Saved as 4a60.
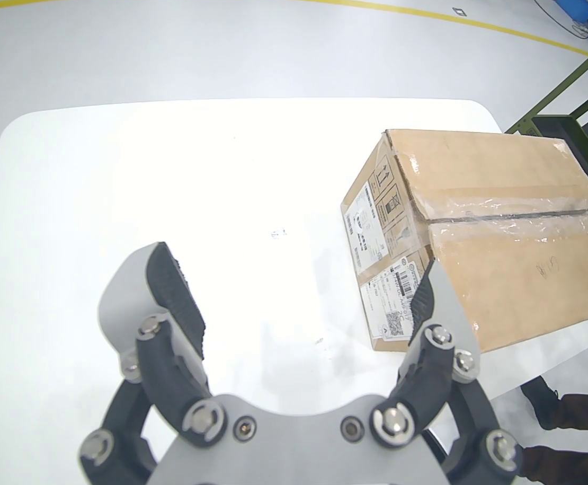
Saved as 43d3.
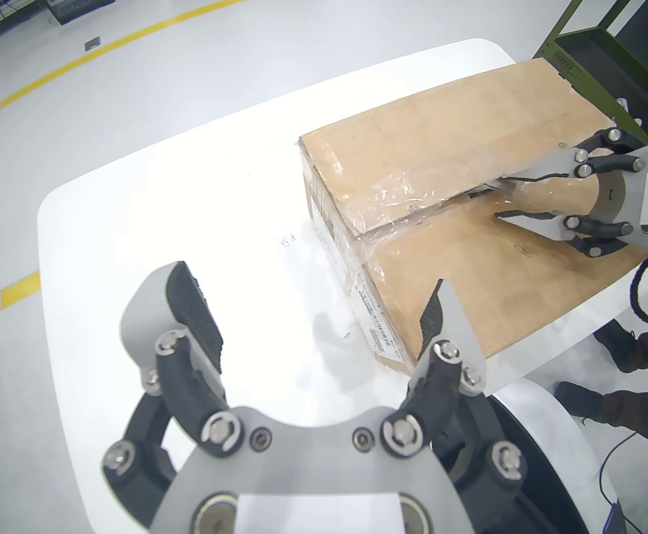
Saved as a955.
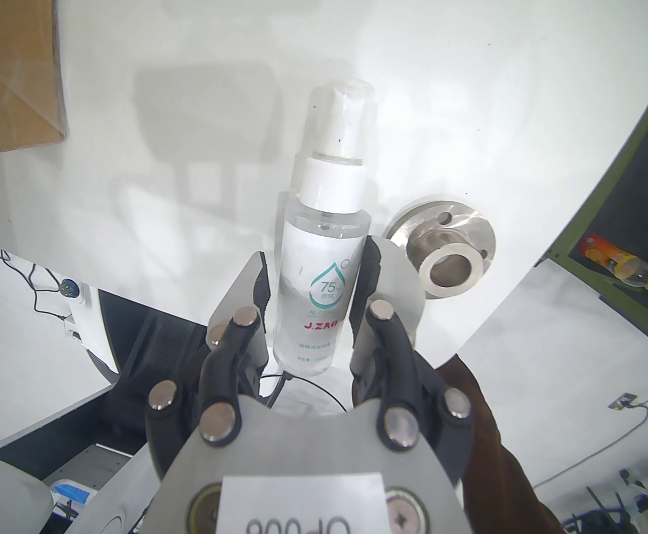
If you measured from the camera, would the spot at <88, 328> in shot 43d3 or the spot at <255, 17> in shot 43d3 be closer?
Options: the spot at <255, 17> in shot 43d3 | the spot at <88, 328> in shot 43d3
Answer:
the spot at <88, 328> in shot 43d3
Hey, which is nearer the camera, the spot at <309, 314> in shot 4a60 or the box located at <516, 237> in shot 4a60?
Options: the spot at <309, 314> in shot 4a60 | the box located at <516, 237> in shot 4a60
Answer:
the box located at <516, 237> in shot 4a60
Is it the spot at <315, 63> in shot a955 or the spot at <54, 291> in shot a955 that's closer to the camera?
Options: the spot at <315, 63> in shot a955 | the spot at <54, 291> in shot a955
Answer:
the spot at <315, 63> in shot a955
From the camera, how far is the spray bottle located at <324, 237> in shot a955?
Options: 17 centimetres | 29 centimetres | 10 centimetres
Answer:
10 centimetres
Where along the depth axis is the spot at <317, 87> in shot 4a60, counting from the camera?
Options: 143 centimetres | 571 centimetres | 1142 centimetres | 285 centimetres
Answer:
143 centimetres
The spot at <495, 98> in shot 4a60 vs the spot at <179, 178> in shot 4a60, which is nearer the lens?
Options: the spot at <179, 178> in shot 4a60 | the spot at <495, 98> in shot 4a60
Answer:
the spot at <179, 178> in shot 4a60
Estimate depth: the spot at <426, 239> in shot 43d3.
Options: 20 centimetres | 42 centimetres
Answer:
20 centimetres
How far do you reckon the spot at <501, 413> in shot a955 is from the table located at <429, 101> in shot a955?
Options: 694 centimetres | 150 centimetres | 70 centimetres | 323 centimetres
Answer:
150 centimetres
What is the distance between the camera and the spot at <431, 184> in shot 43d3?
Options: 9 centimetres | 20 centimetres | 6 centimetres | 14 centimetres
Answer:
20 centimetres
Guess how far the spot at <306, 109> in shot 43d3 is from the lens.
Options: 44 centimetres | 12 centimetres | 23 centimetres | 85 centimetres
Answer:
44 centimetres
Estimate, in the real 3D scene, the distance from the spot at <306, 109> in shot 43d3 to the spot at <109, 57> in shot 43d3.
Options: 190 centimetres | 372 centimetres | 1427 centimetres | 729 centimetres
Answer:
190 centimetres
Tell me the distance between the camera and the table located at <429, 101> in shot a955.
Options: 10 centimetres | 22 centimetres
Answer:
10 centimetres
